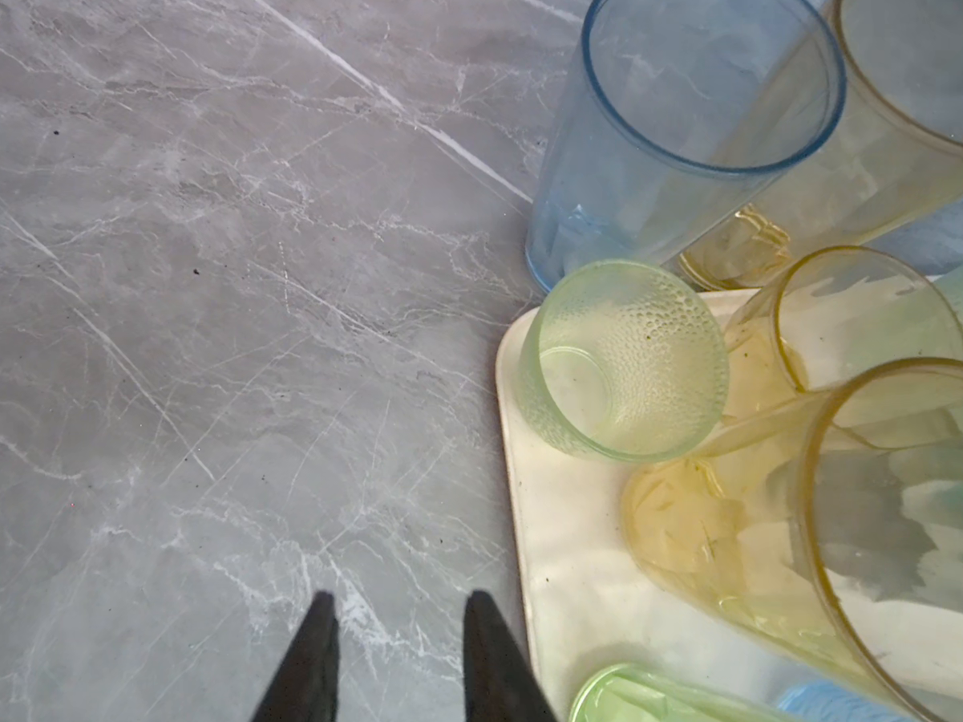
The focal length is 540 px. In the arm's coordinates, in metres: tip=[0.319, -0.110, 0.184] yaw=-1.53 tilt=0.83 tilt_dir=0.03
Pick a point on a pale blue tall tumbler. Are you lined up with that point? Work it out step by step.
Pale blue tall tumbler: at (687, 36)
Spot straight below the gripper: (391, 570)
Gap right in the image ≈ 0.109 m
Gap up in the image ≈ 0.177 m
Image right, in the arm's axes = (cos(yaw), sin(yaw)) = (cos(-1.53), sin(-1.53)) = (0.041, -0.999)
Image up, in the arm's axes = (-sin(yaw), cos(yaw)) = (0.999, 0.041)
Move = gap right × image right + gap up × image up = 0.109 × (0.041, -0.999) + 0.177 × (0.999, 0.041) = (0.181, -0.102) m
Target = tip + move = (0.319, -0.110) + (0.181, -0.102) = (0.500, -0.212) m
Distance to move = √(0.181² + (-0.102)²) = 0.208 m
Lined up (within 0.02 m)? 0.208 ≥ 0.02, so no
